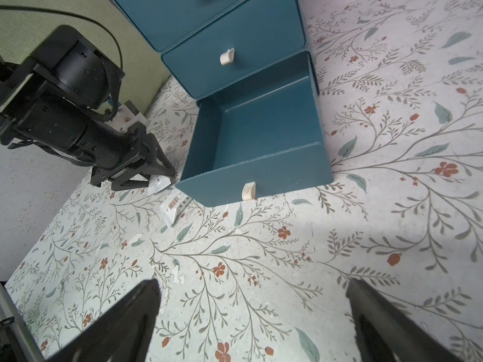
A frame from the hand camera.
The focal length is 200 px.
Please report the up or down distance, in the wrist camera image, between the gripper's pointing line and the drawer located at (x=260, y=28).
Options: 12.9 centimeters up | 12.9 centimeters down
12.9 centimeters up
How far ahead, along the approach direction, is the drawer located at (x=260, y=28) from the gripper fingers?
Options: 15.9 centimeters | 22.8 centimeters
22.8 centimeters
What's the horizontal offset of the drawer located at (x=260, y=28) from the tool tip in this view?
0.6 centimeters right
